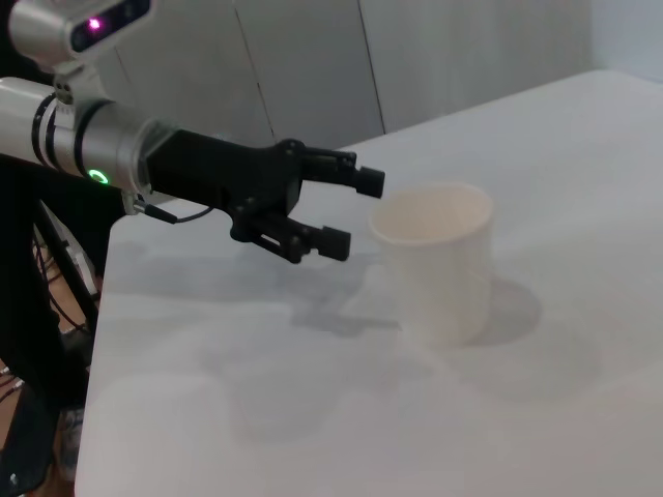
Query: will need to grip the cup located at (x=431, y=228), how wide is it
(Unit: cm) Digits only.
Result: 5.9
Query: Along its longest axis, how long is the cup located at (x=431, y=228)? (Unit: cm) Digits only.
Result: 9.9
Query: Camera distance of the cup located at (x=431, y=228)? (Unit: cm) Digits only.
Result: 39.9
